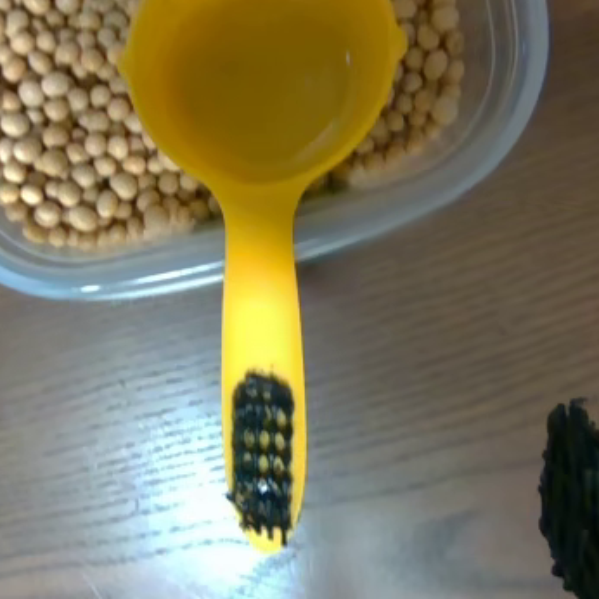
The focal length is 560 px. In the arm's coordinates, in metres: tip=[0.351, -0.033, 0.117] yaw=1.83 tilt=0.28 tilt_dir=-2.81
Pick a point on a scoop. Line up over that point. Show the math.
Scoop: pixel (258, 80)
Spot straight below the gripper: (248, 394)
Gap right in the image ≈ 0.001 m
Gap up in the image ≈ 0.079 m
Image right, in the arm's axes = (cos(yaw), sin(yaw)) = (cos(1.83), sin(1.83)) = (-0.256, 0.967)
Image up, in the arm's axes = (-sin(yaw), cos(yaw)) = (-0.967, -0.256)
Move = gap right · image right + gap up · image up = 0.001 · (-0.256, 0.967) + 0.079 · (-0.967, -0.256) = (-0.077, -0.019) m
Goal = tip + move = (0.351, -0.033) + (-0.077, -0.019) = (0.274, -0.052) m
Length of the move = √((-0.077)² + (-0.019)²) = 0.079 m
Lined up already (within 0.02 m)? 0.079 ≥ 0.02, so no
